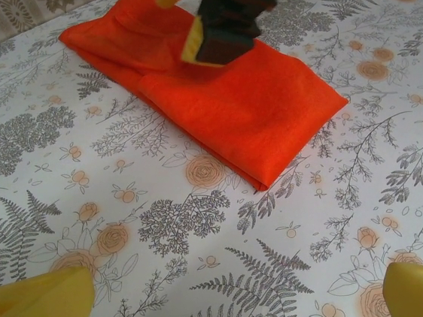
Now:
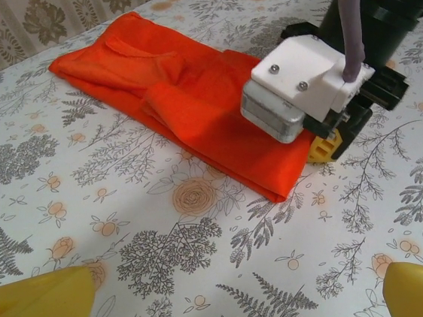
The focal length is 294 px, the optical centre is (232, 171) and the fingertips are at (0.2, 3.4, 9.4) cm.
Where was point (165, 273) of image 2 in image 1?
[180, 236]
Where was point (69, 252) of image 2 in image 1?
[94, 215]
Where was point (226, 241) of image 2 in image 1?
[233, 211]
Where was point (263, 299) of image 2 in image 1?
[264, 260]
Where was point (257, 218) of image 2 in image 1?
[261, 193]
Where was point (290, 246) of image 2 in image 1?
[289, 217]
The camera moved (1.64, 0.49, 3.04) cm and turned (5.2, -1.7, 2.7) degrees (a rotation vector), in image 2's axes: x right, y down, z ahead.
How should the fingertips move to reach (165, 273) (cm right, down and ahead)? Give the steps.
In image 1: (180, 236)
Lens distortion: small
Corrected for the turn = (180, 236) rotated by (-5.2, 1.7, -2.7) degrees = (192, 267)
Parallax in x = 192 - 165 = 27 px
Pixels from centre = 192 - 232 = -40 px
Depth = (focal length · move right - pixels from centre · move ahead) / parallax = (294 · 1.64 - (-40) · 3.04) / 27 = (482.16 - (-121.6)) / 27 = 603.76 / 27 = 22.4 cm
Right of the camera = (x - centre x) · depth / focal length = (165 - 232) · 22.4 / 294 = -5.1 cm
Down from the camera = (y - centre y) · depth / focal length = (273 - 171) · 22.4 / 294 = 7.8 cm
Offset = (right, down, depth) - fingertips = (-5.1, 7.8, 22.4) - (0.2, 3.4, 9.4) = (-5.3, 4.4, 13.0) cm
If I closed now, would that point be between the fingertips? no
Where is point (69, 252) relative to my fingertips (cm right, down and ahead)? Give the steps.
In image 1: (94, 215)
Lens distortion: small
Corrected for the turn = (94, 215) rotated by (-5.2, 1.7, -2.7) degrees = (105, 248)
Parallax in x = 105 - 69 = 36 px
Pixels from centre = 105 - 232 = -127 px
Depth = (focal length · move right - pixels from centre · move ahead) / parallax = (294 · 1.64 - (-127) · 3.04) / 36 = (482.16 - (-386.08)) / 36 = 868.24 / 36 = 24.1 cm
Right of the camera ≈ -13.5 cm
Down from the camera ≈ 6.7 cm
Offset = (right, down, depth) - fingertips = (-13.5, 6.7, 24.1) - (0.2, 3.4, 9.4) = (-13.7, 3.3, 14.7) cm
If I closed now, would that point be between the fingertips? no
